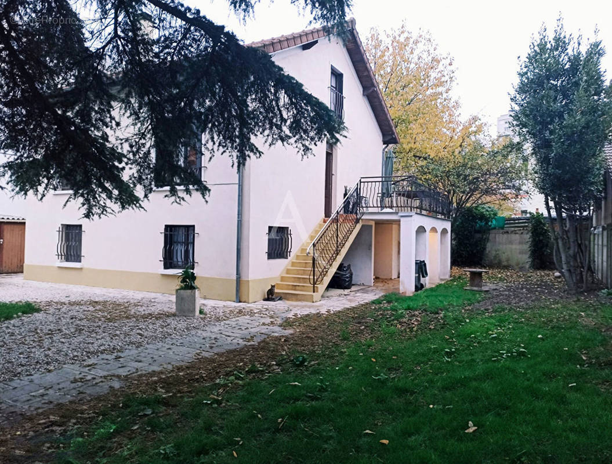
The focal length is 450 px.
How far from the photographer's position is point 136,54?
569 centimetres

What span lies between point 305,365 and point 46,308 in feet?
23.1

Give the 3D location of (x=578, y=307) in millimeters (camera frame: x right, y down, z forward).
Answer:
(5146, 1418, 8438)

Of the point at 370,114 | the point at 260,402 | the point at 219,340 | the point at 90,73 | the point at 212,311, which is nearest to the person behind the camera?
the point at 260,402

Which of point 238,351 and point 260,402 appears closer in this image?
point 260,402

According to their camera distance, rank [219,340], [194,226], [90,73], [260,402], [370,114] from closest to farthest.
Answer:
[260,402] → [90,73] → [219,340] → [194,226] → [370,114]

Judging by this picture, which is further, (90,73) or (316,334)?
(316,334)

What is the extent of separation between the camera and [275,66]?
5812 mm

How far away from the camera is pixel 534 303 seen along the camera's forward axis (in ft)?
30.2

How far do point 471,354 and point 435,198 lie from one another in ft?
32.0

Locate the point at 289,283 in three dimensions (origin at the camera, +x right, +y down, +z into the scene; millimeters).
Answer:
(-425, 1344, 11703)

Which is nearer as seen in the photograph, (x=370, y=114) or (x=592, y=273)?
(x=592, y=273)

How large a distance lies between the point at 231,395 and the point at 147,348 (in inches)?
104

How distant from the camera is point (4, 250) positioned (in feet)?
58.5

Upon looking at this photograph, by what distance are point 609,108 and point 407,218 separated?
16.6ft

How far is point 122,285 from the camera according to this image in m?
13.1

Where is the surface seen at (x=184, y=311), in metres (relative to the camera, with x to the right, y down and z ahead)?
(-2.46, 1.60, 9.03)

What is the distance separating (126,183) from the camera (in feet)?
20.6

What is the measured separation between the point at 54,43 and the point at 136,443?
15.5 feet

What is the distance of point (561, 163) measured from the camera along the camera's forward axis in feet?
32.6

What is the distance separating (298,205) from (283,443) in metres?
9.75

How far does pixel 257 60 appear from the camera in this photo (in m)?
5.63

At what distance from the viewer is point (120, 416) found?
13.0ft
